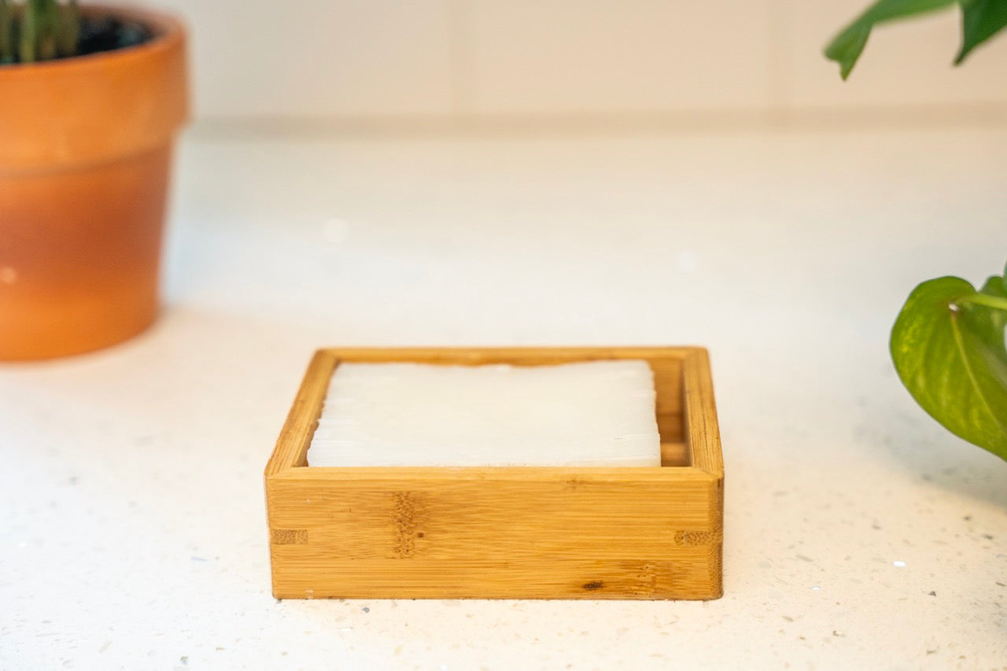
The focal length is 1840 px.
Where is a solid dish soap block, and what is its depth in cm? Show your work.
Location: (488, 415)
Edge pixels: (319, 418), (654, 412)
Apparent span = sqrt((654 - 319)^2 + (418 - 412)^2) = 335 px
Physical span ≈ 10.0 cm
Depth = focal length * physical span / apparent span = 1840 * 10.0 / 335 = 54.9 cm
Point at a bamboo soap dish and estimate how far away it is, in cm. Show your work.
Location: (507, 505)
Edge pixels: (269, 521), (720, 492)
Apparent span = sqrt((720 - 269)^2 + (521 - 492)^2) = 452 px
Physical span ≈ 13.0 cm
Depth = focal length * physical span / apparent span = 1840 * 13.0 / 452 = 52.9 cm
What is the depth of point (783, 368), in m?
0.693
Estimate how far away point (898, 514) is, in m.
0.584
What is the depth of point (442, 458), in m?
0.530
